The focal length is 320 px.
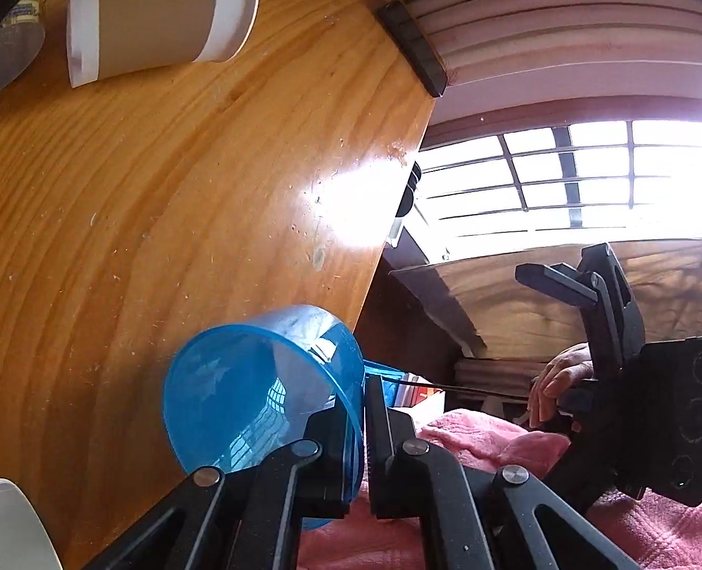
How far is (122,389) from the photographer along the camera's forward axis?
0.387 feet

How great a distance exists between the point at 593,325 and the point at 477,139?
757 mm

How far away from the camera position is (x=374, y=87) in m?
0.267

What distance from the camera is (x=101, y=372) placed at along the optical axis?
0.110 meters

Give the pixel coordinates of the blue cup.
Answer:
(254, 392)

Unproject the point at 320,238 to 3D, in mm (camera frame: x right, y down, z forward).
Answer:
(-21, -32, 219)

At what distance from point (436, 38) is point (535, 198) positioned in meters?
0.638

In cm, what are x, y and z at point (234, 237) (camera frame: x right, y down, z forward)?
(-6.6, -2.7, 17.0)

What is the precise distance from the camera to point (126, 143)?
11.7cm

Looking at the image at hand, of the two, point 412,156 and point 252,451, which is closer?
point 252,451

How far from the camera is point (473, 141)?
747 millimetres

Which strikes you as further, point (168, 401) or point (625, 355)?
point (625, 355)

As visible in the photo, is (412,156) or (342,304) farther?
(412,156)

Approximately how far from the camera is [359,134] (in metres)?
0.251

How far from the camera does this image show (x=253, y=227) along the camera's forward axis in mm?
178

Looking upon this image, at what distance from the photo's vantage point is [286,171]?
0.195 m

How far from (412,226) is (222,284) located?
100.0 centimetres

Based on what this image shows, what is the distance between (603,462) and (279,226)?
249mm
